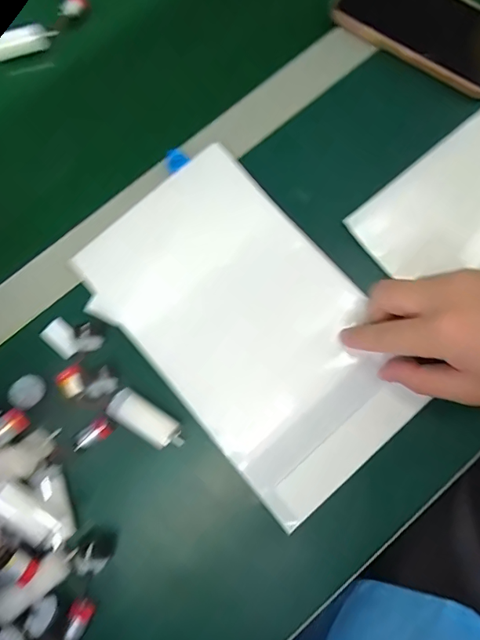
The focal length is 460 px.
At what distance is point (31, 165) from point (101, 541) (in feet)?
1.581

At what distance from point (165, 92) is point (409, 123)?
306 millimetres

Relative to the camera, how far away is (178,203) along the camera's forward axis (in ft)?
1.271

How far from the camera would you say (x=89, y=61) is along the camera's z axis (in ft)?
1.767

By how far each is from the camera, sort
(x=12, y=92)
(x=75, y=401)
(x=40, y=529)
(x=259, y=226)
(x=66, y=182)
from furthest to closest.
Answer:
(x=66, y=182) → (x=12, y=92) → (x=259, y=226) → (x=75, y=401) → (x=40, y=529)

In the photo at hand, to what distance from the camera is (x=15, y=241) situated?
0.620 m

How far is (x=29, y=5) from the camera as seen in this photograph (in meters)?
0.599

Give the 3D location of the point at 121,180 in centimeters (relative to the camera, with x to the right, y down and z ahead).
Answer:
(-16.2, -19.4, 62.2)

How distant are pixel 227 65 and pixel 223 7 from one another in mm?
62

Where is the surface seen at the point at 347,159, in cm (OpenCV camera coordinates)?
(11.4, -17.1, 46.6)

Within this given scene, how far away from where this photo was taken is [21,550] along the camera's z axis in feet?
1.031

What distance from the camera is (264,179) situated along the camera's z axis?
51.6 cm

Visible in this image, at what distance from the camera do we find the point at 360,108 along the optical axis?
0.429 metres

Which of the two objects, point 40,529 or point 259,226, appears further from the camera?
point 259,226

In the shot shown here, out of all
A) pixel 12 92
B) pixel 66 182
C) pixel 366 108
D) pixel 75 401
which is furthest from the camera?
pixel 66 182

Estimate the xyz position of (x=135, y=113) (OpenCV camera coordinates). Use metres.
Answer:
(-0.134, -0.268, 0.576)

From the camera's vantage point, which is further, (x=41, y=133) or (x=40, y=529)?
(x=41, y=133)

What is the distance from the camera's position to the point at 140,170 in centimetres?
61.9

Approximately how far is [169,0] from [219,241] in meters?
0.302

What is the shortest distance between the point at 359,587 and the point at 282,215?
0.888 feet

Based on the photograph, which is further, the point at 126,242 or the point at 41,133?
the point at 41,133

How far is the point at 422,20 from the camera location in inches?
15.56

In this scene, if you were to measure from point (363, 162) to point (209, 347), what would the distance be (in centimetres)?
25.0
